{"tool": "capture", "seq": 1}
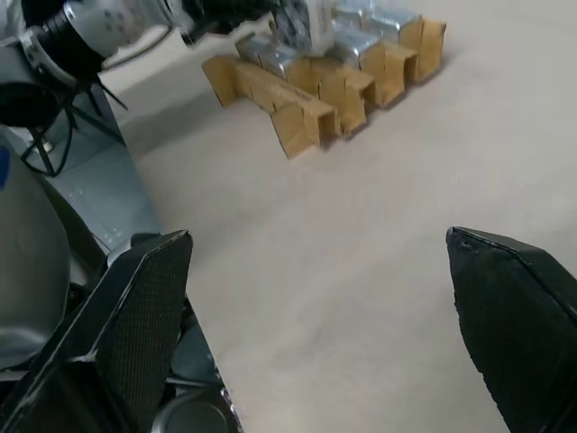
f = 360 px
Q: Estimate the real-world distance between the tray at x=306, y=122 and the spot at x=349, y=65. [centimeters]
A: My estimate is 6.6 centimetres.
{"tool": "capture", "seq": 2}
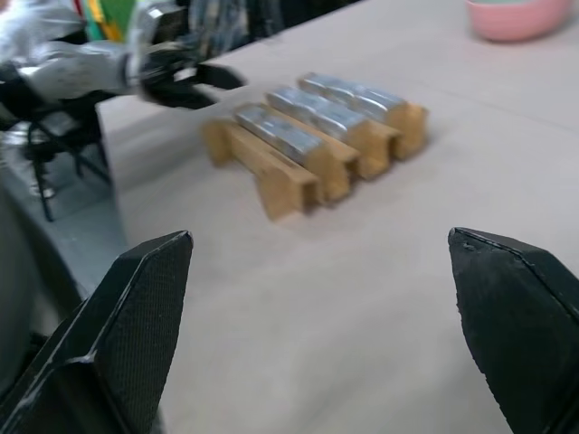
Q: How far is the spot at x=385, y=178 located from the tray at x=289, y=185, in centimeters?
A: roughly 9.3 centimetres
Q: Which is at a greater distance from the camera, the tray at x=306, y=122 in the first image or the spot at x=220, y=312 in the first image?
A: The tray at x=306, y=122 in the first image is farther.
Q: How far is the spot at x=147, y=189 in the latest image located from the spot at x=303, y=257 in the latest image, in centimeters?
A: Around 23.6 centimetres, point to point.
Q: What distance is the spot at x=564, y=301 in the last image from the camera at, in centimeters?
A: Roughly 6.0 centimetres from the viewpoint.
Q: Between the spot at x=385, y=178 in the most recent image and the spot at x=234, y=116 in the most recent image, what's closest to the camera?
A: The spot at x=385, y=178 in the most recent image, by the look of it.
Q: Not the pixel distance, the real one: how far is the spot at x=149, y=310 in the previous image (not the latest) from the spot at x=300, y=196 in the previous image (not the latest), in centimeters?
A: roughly 21.8 centimetres
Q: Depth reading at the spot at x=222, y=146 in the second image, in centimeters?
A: 40.2 centimetres.
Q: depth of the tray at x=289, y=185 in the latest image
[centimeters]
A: Around 29.5 centimetres.
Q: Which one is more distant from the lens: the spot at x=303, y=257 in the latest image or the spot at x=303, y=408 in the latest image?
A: The spot at x=303, y=257 in the latest image is further away.
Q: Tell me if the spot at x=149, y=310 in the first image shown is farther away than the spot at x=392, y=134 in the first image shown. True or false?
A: false
